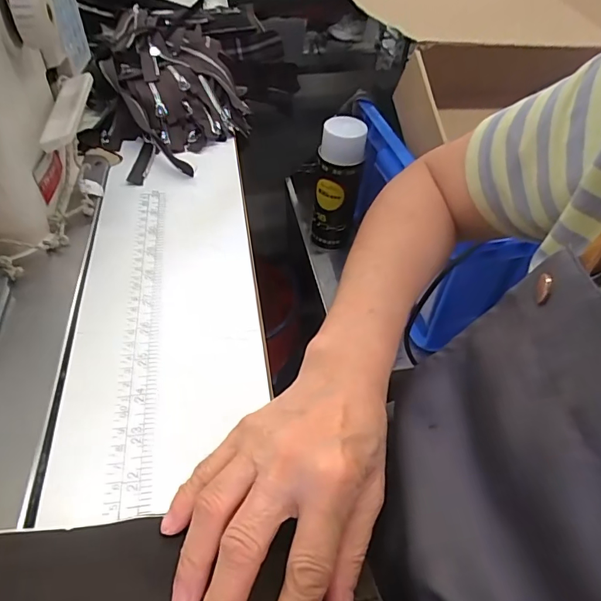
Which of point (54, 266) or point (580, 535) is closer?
point (580, 535)

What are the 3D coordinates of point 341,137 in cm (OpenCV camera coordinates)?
(5.4, -21.8, 61.0)

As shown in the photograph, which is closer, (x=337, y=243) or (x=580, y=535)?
(x=580, y=535)

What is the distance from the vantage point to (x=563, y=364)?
19.4 cm

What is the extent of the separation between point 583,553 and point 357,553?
3.45 inches

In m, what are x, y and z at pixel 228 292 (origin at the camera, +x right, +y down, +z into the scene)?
(-0.062, -0.007, 0.391)

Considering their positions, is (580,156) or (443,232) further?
(443,232)

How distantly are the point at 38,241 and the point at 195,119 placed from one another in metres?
0.209

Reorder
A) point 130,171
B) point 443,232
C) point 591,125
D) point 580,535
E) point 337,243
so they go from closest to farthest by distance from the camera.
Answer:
point 580,535, point 591,125, point 443,232, point 130,171, point 337,243

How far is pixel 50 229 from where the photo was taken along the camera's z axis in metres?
0.351

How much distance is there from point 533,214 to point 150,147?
0.338m

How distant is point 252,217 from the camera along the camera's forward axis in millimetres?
1160

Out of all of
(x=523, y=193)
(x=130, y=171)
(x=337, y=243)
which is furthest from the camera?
(x=337, y=243)

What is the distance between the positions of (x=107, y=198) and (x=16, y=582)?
0.290m

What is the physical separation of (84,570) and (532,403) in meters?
0.212

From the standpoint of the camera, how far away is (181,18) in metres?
0.598

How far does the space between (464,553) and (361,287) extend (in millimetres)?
153

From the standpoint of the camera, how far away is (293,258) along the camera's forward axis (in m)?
1.082

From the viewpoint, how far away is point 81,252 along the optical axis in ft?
1.165

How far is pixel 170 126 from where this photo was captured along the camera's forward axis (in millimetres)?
454

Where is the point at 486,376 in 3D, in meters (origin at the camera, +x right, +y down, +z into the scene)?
(0.098, 0.040, 0.242)

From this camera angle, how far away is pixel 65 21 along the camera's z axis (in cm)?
38.5

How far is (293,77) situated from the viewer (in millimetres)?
717
